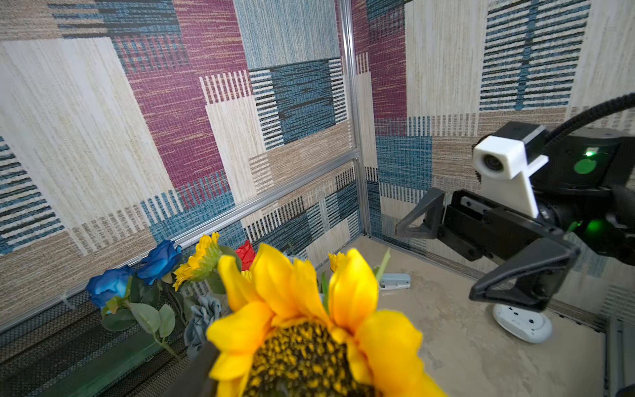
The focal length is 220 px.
For the spot at pixel x=64, y=111 versus the close sunflower at pixel x=303, y=343, the deeper object is the spot at pixel x=64, y=111.
From the look of it, the spot at pixel x=115, y=102 is 45 centimeters from the camera.
From the look of it, the spot at pixel x=554, y=264 is 18 centimeters from the camera.
